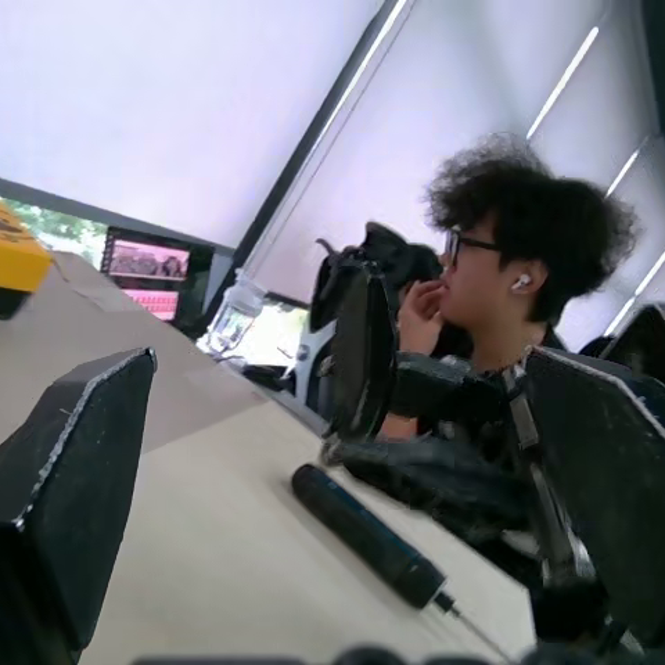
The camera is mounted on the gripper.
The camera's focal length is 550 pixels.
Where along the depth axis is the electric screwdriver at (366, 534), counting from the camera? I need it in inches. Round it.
Depth: 20 inches.
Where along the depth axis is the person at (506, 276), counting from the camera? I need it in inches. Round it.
Depth: 31 inches.
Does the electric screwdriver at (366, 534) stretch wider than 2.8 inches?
No.
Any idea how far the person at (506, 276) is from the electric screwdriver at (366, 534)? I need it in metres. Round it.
Best guess: 0.46 metres.
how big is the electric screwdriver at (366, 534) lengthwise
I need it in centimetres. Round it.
It's 17 centimetres long.
